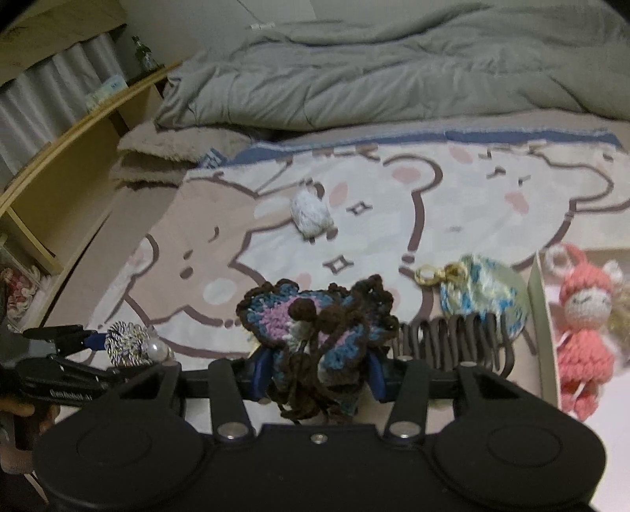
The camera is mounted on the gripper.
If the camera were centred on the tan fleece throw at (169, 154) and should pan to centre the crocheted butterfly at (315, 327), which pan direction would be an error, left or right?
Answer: left
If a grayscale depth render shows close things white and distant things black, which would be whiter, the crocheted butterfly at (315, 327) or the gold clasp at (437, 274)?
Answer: the crocheted butterfly
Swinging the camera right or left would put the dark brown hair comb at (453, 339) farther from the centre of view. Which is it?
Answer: left
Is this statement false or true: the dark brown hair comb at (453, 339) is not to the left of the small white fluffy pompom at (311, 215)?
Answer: true
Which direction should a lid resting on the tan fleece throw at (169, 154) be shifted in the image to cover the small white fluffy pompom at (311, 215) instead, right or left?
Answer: right
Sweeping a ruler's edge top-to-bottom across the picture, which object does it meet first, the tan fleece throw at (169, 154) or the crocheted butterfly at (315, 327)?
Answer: the tan fleece throw
